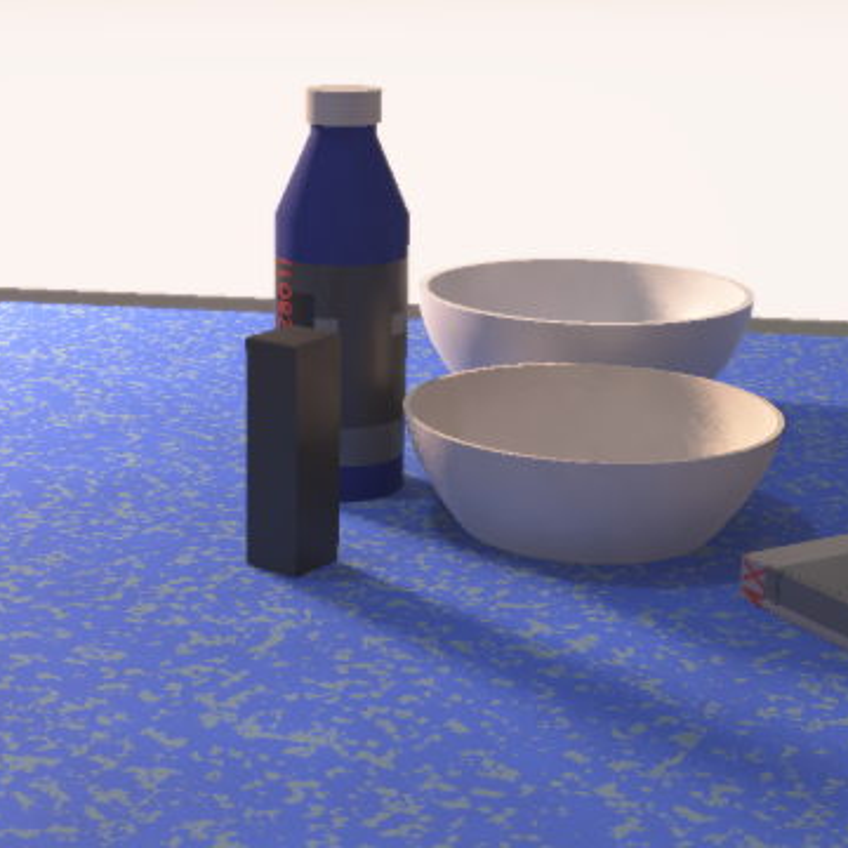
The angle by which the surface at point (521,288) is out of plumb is 17°.
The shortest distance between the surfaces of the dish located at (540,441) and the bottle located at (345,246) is 0.007 metres.
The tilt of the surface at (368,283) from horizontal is 90°.
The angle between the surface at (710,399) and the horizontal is 76°.
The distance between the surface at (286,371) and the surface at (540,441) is 0.171 metres.
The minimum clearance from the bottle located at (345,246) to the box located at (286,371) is 0.055 metres.
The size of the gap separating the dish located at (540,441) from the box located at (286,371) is 0.036 metres.
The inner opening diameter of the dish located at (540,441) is 0.138 metres.
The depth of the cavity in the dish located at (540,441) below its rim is 0.043 metres.
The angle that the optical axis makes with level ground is 16°.
